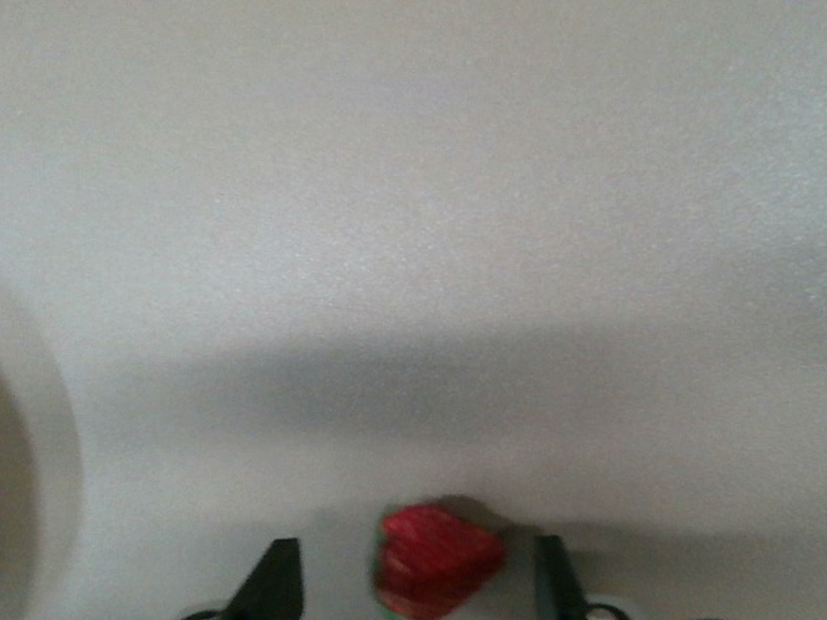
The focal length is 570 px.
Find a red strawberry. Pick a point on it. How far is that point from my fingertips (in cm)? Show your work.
Where the fingertips would meet: at (417, 560), depth ~ 16.4 cm
Red strawberry: at (440, 557), depth ~ 15.4 cm
Forward = object depth - fingertip depth = 15.4 - 16.4 = -1.0 cm
Right of the fingertips ~ 0.7 cm
Down from the fingertips ~ -0.4 cm
Straight-line distance = sqrt(forward**2 + right**2 + down**2) = sqrt((-1.0)**2 + 0.7**2 + (-0.4)**2) = 1.3 cm
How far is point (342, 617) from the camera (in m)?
0.19
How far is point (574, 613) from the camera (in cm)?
11.5
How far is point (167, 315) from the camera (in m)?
0.20
